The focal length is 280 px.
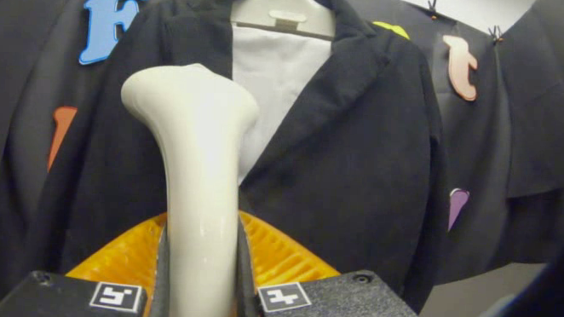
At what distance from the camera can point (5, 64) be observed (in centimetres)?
39.9

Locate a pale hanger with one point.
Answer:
[284, 10]

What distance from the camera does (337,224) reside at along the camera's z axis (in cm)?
23.1

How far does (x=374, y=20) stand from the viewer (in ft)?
2.63

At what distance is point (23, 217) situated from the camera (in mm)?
530

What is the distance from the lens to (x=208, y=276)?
0.10 m

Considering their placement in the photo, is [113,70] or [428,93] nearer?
[113,70]

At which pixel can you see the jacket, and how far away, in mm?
[353, 151], 249 mm

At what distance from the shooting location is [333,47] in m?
0.27

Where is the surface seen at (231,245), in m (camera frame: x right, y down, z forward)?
(-0.019, 0.044, 0.112)

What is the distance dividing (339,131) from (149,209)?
0.18m

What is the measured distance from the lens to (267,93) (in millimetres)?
251

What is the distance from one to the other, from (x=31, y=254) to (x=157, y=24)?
33.3 centimetres

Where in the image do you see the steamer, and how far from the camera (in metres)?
(201, 193), 0.115 metres

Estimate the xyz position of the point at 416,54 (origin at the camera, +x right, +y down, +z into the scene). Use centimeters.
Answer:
(19.3, -14.2, 31.6)

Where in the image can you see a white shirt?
(272, 83)

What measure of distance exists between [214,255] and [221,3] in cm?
29.0

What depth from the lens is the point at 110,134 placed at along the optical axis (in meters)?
0.22

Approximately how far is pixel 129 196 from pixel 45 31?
797 millimetres

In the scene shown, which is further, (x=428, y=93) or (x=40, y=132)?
(x=40, y=132)
